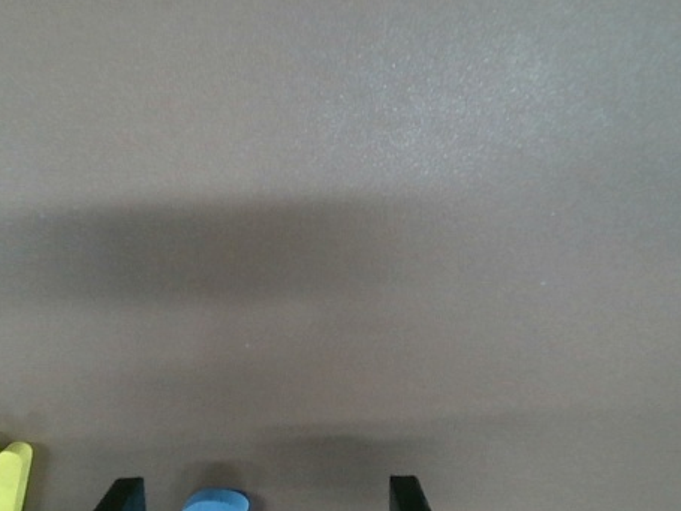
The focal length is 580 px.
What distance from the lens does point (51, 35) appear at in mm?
166

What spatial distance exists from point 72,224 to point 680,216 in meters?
0.181

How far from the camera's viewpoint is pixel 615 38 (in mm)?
168

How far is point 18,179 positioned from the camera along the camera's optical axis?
0.171 metres

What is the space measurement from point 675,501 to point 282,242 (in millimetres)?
150

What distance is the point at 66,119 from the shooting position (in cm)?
16.9

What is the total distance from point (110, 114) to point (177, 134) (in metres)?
0.021

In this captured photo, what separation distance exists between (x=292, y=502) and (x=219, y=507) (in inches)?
0.95

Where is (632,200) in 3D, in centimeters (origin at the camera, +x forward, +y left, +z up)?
(17.4, -8.4, 1.6)

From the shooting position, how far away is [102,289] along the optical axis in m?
0.176

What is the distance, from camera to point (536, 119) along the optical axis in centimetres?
17.1

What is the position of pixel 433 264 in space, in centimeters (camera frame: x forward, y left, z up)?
(17.6, -2.7, -0.3)

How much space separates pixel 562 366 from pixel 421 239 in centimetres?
5.9

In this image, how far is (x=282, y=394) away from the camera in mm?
181

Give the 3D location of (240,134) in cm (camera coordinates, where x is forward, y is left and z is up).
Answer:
(17.0, 2.9, 3.5)

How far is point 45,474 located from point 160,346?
62mm

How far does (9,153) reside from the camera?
0.558ft

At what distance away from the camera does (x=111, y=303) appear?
0.176 m
